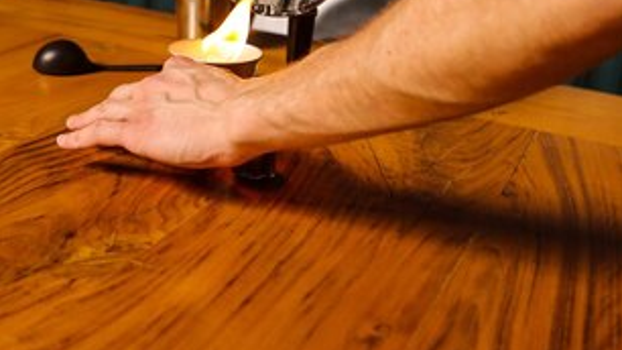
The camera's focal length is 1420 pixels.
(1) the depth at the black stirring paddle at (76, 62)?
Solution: Looks like 122 cm.
